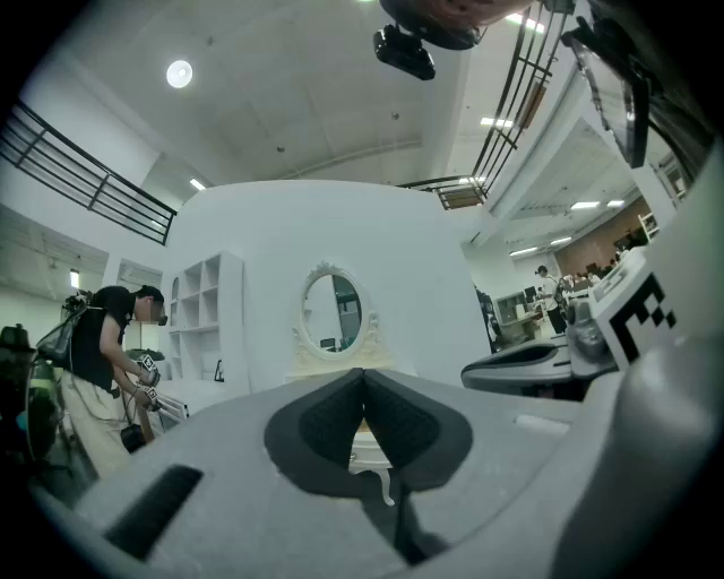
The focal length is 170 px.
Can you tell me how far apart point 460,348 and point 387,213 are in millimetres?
1180

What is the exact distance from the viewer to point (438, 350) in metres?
1.046

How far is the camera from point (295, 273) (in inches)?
53.22

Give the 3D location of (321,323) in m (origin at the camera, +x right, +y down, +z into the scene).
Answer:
(-0.299, 0.268, 1.230)

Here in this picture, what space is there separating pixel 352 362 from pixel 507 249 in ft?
17.247

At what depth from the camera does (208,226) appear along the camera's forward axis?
174.2 cm

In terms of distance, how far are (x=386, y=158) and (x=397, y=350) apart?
18.786ft

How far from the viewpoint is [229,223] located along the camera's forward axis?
166.5 cm

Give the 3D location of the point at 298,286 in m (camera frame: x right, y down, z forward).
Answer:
(-0.515, -0.010, 1.320)

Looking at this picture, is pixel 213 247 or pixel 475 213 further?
pixel 475 213

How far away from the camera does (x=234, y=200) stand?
175.8 cm

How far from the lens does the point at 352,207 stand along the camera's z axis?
141.2 cm

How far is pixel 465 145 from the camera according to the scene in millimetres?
3491

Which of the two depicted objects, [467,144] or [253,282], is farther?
[467,144]

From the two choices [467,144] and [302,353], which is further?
[467,144]

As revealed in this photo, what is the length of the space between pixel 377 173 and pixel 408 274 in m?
4.986

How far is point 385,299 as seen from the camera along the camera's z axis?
1.185m
